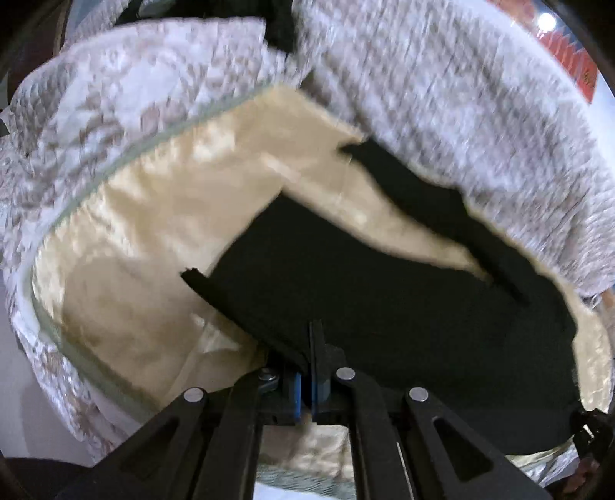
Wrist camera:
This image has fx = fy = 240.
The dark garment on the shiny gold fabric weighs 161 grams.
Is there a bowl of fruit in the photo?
No, there is no bowl of fruit in the photo.
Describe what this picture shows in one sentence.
A black gripper reaches over a dark piece of clothing lying on shiny gold fabric, with rumpled quilted bedding around it.
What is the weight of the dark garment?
161 grams
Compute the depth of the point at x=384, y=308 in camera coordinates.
166 millimetres
